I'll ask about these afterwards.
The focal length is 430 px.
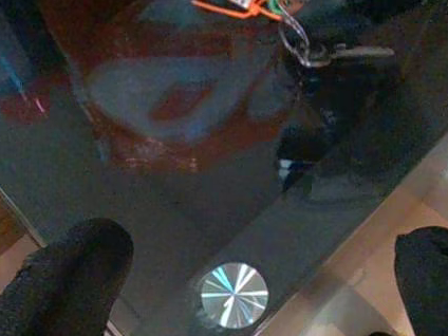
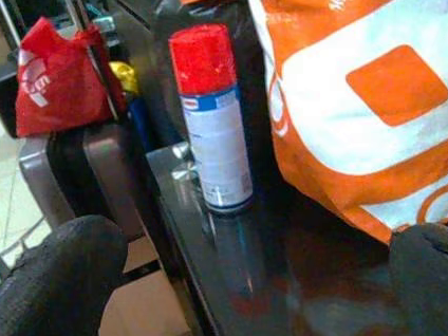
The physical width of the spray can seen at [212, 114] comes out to six centimetres.
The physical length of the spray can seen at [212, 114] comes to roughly twenty centimetres.
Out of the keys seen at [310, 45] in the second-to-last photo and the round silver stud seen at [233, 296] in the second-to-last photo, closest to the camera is the round silver stud.
